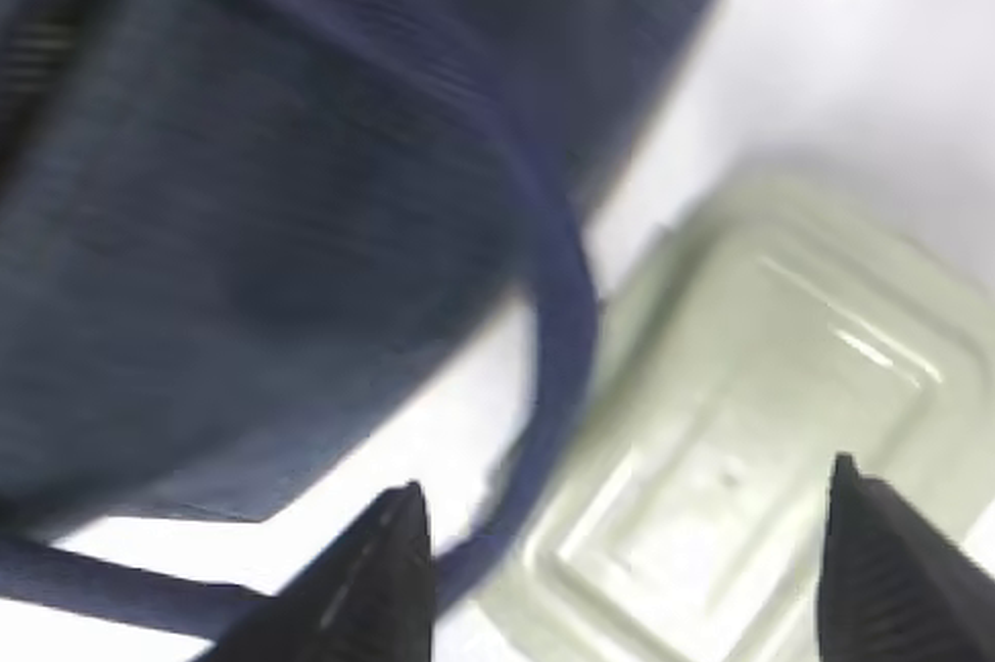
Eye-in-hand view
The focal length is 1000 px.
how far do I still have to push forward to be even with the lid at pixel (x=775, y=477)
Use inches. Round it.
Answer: 4 inches
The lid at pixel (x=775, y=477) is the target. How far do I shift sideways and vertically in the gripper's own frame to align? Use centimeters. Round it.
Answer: 4 centimeters to the right / 6 centimeters down
